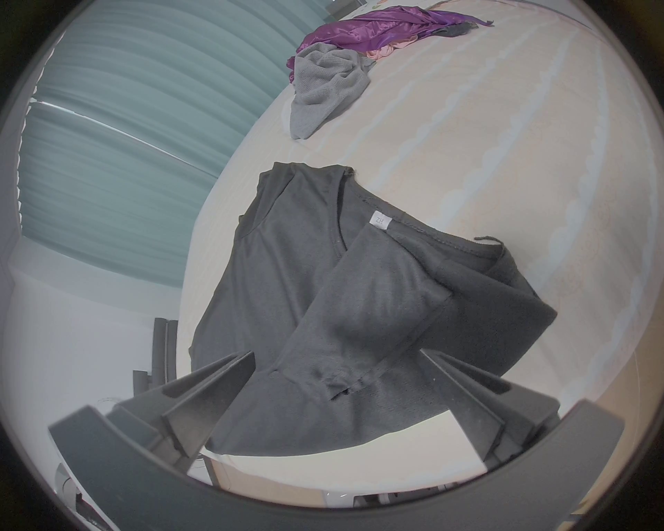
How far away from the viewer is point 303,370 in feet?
0.47

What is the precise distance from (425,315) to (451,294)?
0.02m

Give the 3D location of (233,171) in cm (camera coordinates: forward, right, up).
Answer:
(67.2, -43.0, 41.1)

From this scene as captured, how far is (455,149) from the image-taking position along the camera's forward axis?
121 mm

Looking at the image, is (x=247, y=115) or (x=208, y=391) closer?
(x=208, y=391)

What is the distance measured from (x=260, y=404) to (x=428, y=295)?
0.22m

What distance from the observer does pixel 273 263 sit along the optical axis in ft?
0.76

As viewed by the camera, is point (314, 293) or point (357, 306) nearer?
point (357, 306)

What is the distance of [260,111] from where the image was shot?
38.89 inches

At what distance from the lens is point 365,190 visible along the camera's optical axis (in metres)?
0.16

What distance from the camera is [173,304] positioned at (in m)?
1.84

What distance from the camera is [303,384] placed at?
0.466ft

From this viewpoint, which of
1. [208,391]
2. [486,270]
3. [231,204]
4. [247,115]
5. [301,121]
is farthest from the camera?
[247,115]

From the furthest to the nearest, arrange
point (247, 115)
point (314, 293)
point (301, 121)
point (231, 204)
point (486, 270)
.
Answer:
point (247, 115)
point (231, 204)
point (301, 121)
point (314, 293)
point (486, 270)

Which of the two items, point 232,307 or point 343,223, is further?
point 232,307

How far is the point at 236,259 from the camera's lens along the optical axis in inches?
12.15

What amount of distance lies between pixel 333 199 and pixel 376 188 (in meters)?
0.05

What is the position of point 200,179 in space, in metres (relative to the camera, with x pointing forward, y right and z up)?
(1.203, -1.094, 0.716)

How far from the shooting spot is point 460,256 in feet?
0.34

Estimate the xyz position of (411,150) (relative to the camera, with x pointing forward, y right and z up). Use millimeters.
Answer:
(150, 79, 115)

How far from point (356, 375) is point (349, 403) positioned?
0.03 m

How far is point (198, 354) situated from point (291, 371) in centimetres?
39.4
